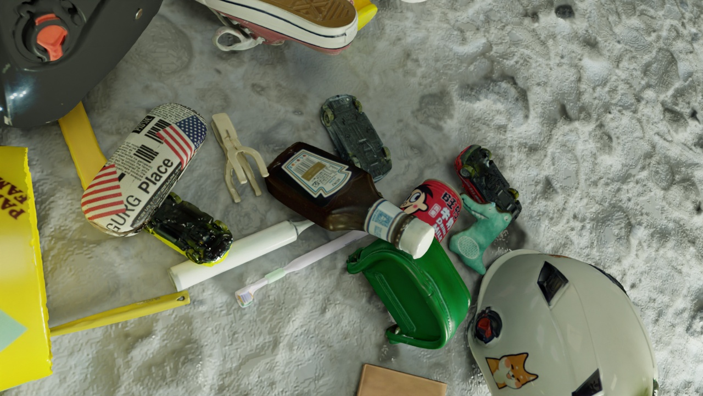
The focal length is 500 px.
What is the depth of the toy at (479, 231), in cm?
66.2
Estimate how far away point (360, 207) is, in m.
0.52
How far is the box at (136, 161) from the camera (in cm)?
51.3
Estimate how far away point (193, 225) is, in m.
0.50
